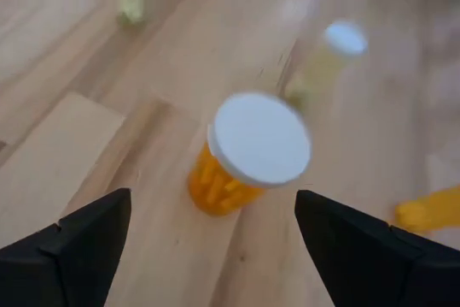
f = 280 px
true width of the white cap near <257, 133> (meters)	0.045
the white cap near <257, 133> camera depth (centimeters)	12.0
